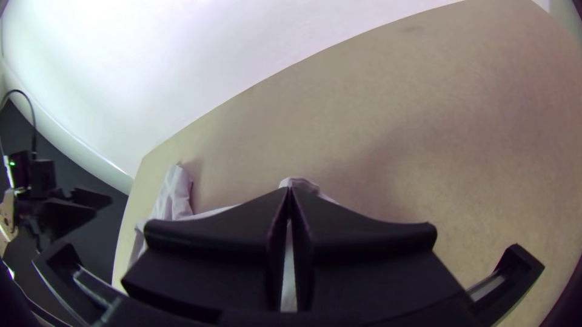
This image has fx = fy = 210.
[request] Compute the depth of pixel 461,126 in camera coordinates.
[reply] 5.4 inches
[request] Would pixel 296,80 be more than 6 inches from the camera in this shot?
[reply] yes
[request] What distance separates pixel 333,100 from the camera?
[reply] 9.6 inches
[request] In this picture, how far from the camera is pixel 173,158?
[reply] 17.6 inches
